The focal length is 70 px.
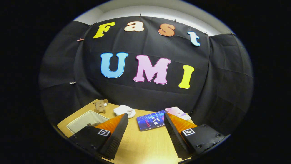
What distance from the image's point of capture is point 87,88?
78.7 centimetres

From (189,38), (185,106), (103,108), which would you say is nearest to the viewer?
(103,108)

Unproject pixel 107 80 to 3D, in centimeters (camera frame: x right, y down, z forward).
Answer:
(-46.0, -6.2, 76.7)

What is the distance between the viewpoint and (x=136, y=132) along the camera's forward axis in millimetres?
433

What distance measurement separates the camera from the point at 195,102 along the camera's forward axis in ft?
2.95

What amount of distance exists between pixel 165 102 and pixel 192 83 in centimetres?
43.7

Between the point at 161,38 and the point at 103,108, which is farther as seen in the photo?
the point at 161,38

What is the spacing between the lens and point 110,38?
2.097 ft

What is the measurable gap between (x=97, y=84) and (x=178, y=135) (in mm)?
974

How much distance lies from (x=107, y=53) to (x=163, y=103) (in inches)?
36.93

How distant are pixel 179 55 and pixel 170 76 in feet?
0.98

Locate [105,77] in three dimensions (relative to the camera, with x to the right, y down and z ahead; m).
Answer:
(-0.476, -0.100, 0.758)

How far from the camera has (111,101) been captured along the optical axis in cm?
85.4

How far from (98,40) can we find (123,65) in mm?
574

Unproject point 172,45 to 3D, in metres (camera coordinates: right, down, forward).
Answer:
(0.272, -0.494, 0.681)

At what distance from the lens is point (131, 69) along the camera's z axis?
738 mm

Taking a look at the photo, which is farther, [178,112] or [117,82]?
[117,82]

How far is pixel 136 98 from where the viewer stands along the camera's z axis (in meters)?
0.82

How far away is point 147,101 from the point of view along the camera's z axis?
2.736 feet

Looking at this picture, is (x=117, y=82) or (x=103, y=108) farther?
(x=117, y=82)

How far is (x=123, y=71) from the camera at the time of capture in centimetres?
74.1

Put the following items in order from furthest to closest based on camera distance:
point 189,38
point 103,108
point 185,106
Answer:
point 185,106
point 189,38
point 103,108

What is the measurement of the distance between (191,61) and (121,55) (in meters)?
0.80
